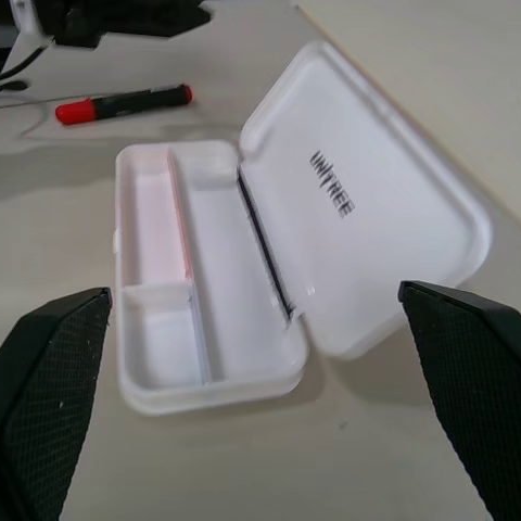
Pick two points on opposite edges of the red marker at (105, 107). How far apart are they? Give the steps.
Actual size ≈ 12.1 cm
Endpoints: (55, 116), (191, 92)
Apparent size = √((191 − 55)² + (116 − 92)²) = 138 px
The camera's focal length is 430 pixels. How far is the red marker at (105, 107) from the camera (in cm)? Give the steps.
Depth = focal length × actual size / apparent size = 430 × 12.1 / 138 = 37.7 cm
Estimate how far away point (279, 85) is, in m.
0.28
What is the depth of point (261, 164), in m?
0.29
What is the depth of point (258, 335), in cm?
23.0
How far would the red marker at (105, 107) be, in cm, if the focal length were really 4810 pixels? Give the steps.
Depth = focal length × actual size / apparent size = 4810 × 12.1 / 138 = 421.7 cm
